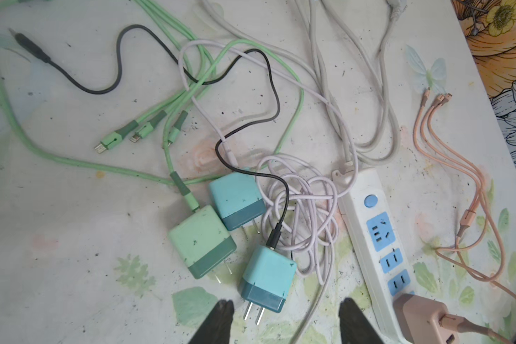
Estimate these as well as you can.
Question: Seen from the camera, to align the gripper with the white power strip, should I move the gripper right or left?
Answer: Right.

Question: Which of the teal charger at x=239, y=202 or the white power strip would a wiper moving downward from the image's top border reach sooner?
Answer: The teal charger.

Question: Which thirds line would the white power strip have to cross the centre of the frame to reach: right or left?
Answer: Left.

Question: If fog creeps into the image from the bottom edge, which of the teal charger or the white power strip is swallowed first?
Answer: The white power strip.

